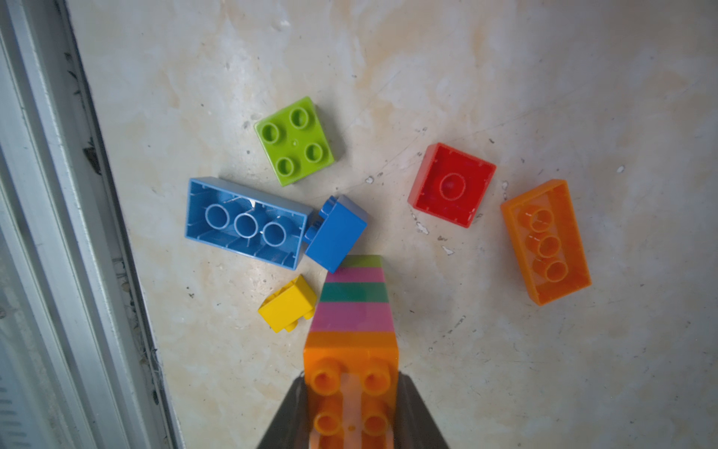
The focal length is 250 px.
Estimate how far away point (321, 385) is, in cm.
8.1
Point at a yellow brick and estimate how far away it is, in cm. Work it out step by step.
Position in the image: (290, 303)
Opposite edges: (267, 322), (313, 291)
Size in the image = sqrt((313 - 267)**2 + (322 - 291)**2) = 55 px
True size ~ 3.4 cm
Distance = focal length * true size / size in the image = 250 * 3.4 / 55 = 15.5 cm
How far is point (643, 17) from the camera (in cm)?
12.5
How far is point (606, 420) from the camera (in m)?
0.190
